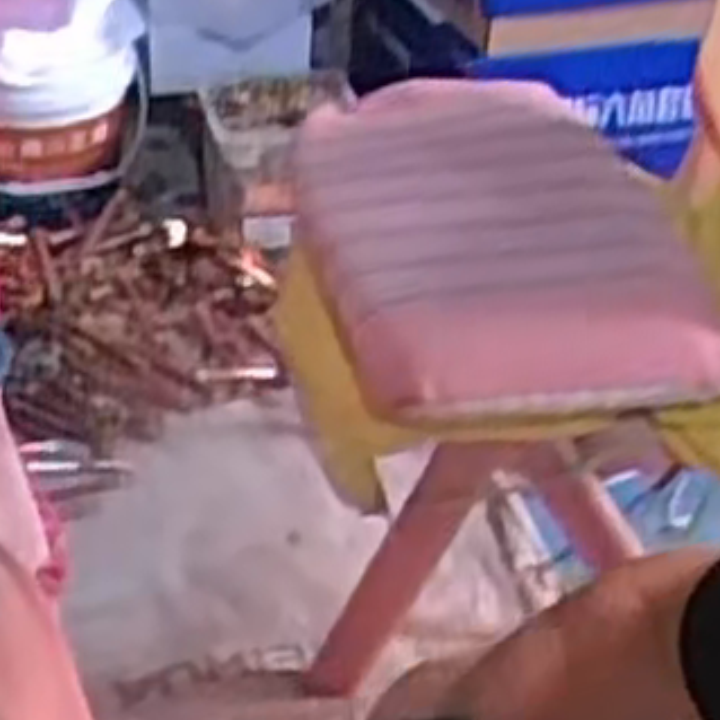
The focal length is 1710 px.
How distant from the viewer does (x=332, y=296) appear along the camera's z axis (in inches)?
43.67

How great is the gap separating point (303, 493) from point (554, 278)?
37.3 cm

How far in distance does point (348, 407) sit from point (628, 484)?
0.798 ft

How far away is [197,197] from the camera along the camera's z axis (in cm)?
184.3

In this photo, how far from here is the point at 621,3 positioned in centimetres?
169.7

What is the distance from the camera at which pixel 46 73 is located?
5.473ft

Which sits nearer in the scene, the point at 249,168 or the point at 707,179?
the point at 707,179

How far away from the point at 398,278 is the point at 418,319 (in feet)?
0.154

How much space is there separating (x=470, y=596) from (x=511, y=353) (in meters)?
0.321

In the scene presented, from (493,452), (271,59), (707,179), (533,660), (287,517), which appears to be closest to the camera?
(533,660)

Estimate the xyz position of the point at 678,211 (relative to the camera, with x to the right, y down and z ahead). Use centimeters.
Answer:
(22.5, -10.6, 121.7)

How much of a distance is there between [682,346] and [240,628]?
424 millimetres

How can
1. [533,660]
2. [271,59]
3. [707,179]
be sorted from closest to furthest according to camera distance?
1. [533,660]
2. [707,179]
3. [271,59]

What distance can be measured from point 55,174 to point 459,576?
0.634 meters

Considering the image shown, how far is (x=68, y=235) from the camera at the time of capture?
1.692 meters

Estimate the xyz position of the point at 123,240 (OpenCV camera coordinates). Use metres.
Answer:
(-0.234, -0.118, 1.685)

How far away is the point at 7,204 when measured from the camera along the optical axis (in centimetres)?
166.7

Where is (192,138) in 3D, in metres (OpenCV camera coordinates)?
(-0.189, -0.250, 1.922)

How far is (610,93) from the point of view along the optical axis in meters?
1.735

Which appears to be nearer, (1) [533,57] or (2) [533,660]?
(2) [533,660]

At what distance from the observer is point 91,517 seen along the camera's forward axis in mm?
1384

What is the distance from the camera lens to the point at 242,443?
1485 millimetres

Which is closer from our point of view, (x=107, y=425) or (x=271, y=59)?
(x=107, y=425)
